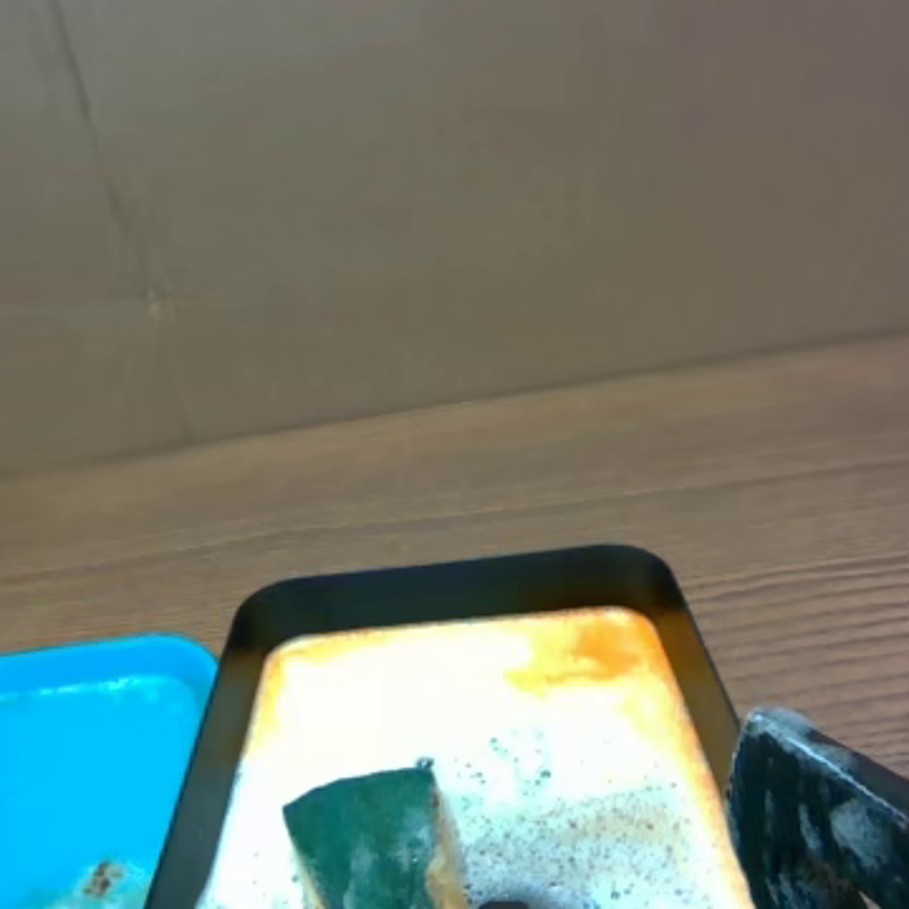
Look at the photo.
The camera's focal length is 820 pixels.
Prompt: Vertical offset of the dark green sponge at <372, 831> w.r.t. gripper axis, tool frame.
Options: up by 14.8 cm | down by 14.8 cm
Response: down by 14.8 cm

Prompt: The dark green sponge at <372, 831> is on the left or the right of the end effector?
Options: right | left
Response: right

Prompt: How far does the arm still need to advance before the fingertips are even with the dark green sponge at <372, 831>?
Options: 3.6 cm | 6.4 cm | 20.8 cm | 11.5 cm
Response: 11.5 cm

